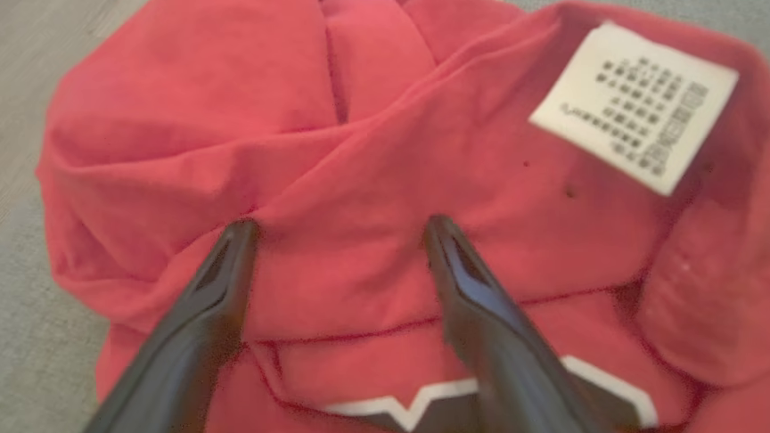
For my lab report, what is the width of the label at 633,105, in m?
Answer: That'd be about 0.025 m.
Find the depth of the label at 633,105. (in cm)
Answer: Somewhere near 7.4 cm.
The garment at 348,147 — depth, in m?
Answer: The garment at 348,147 sits about 0.091 m away.
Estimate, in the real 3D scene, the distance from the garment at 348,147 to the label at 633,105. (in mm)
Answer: It comes to 52 mm.
